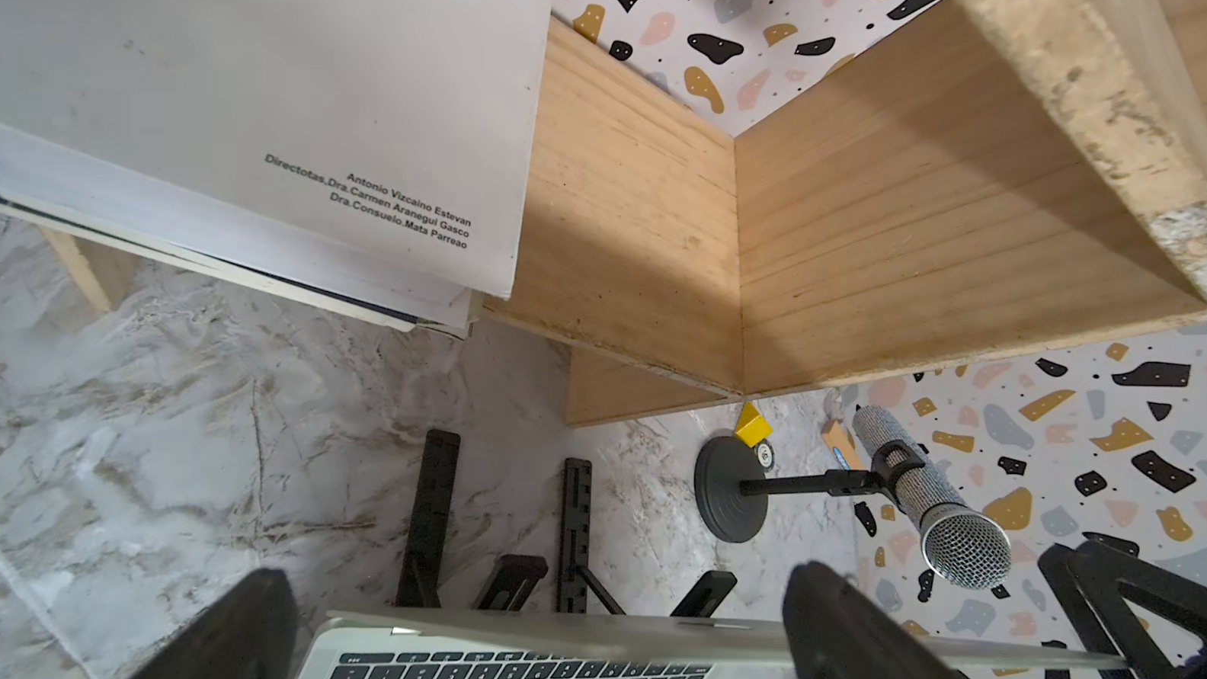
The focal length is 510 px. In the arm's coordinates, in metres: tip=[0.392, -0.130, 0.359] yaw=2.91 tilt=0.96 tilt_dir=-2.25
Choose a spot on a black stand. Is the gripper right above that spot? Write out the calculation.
Black stand: at (430, 514)
Where the gripper would land: (289, 533)
Gap right in the picture: about 0.100 m
Gap up in the picture: about 0.012 m
Picture right, in the arm's axes = (cos(yaw), sin(yaw)) = (cos(2.91), sin(2.91)) = (-0.973, 0.230)
Picture up, in the arm's axes = (-sin(yaw), cos(yaw)) = (-0.230, -0.973)
Move = gap right * picture right + gap up * picture up = 0.100 * (-0.973, 0.230) + 0.012 * (-0.230, -0.973) = (-0.100, 0.011) m
Goal = tip + move = (0.392, -0.130) + (-0.100, 0.011) = (0.292, -0.119) m
Distance to move = sqrt((-0.100)^2 + 0.011^2) = 0.101 m
Lined up (within 0.02 m)? 0.101 >= 0.02, so no
